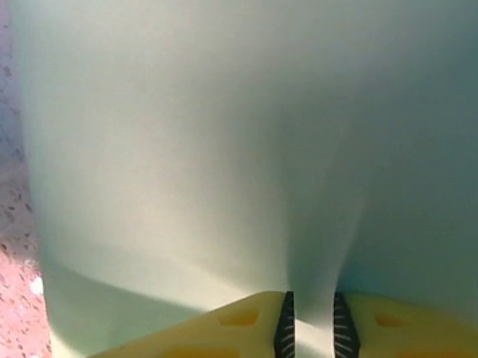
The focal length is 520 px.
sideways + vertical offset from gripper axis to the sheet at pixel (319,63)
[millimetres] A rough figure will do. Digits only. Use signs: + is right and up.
[0, 47]
